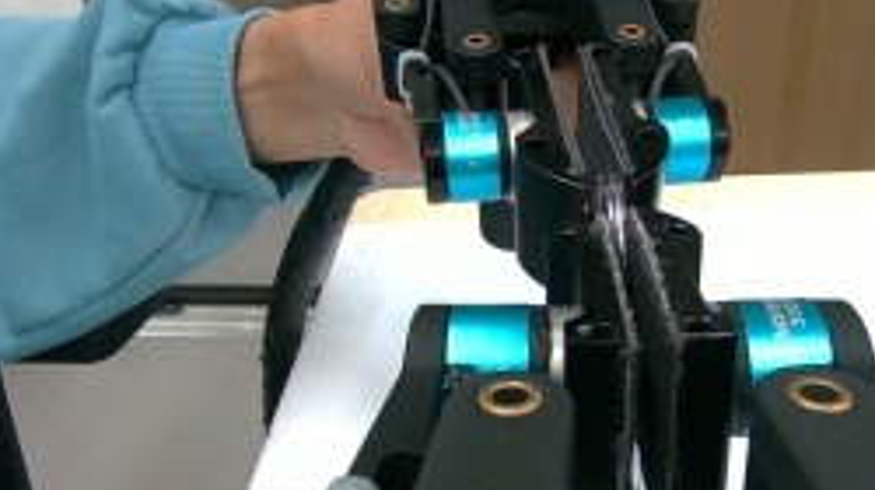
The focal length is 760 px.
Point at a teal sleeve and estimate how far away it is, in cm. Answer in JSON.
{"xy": [29, 176], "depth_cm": 30.3}
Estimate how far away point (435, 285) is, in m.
0.453
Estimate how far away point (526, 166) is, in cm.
12.3
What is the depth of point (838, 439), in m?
0.060
